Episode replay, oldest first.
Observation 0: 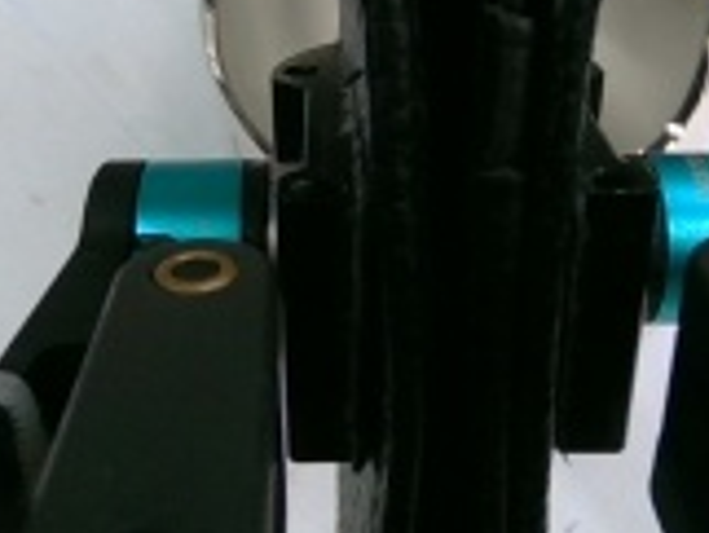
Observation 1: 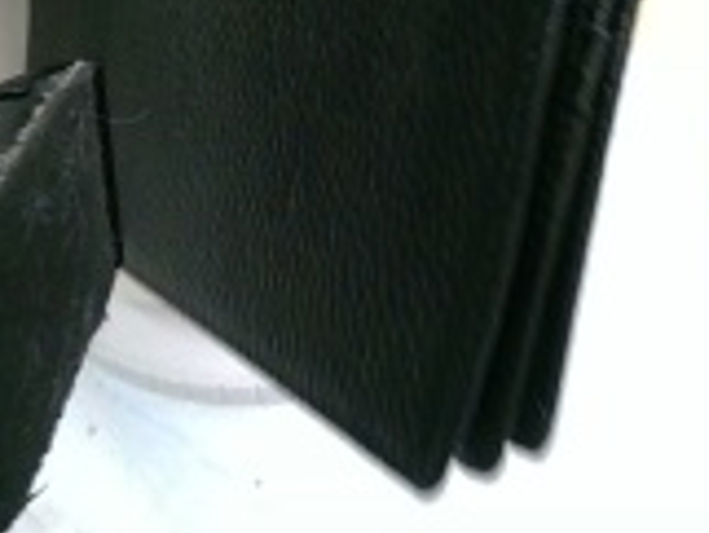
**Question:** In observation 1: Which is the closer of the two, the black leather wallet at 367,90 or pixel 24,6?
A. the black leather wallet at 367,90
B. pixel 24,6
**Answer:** A

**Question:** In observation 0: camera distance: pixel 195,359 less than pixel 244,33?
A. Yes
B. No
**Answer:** A

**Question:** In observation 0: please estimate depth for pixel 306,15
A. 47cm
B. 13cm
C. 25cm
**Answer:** C

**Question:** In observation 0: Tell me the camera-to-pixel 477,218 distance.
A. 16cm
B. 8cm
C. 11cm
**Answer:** B

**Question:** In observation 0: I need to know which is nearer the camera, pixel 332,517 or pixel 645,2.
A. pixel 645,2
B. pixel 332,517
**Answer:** A

